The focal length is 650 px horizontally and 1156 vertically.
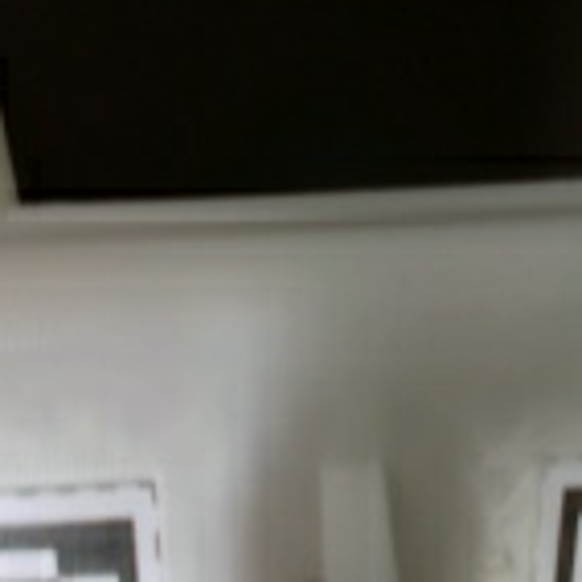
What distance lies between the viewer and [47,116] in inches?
5.21

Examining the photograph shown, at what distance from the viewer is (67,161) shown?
0.440 ft

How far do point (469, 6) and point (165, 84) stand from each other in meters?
0.061

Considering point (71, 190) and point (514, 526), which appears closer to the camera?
point (514, 526)

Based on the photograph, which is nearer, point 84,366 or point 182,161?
point 84,366

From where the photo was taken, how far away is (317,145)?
134 mm

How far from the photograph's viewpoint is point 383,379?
0.236 feet

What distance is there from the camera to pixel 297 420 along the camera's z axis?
0.073 metres

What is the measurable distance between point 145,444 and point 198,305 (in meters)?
0.011

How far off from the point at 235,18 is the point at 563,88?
67 mm

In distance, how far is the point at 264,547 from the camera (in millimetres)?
76

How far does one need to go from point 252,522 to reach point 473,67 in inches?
3.14

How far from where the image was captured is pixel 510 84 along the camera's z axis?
0.131 m

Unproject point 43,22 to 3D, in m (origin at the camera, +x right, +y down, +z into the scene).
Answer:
(-0.048, -0.029, 0.129)

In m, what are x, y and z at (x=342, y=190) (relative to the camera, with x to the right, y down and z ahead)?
(0.011, -0.012, 0.136)

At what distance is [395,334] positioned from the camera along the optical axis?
0.233ft

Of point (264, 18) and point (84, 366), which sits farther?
point (264, 18)

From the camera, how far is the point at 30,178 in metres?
0.135

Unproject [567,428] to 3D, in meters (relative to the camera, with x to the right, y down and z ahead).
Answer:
(0.032, 0.009, 0.074)

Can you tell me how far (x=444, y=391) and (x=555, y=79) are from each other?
75mm

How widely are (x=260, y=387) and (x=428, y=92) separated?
7.3 cm
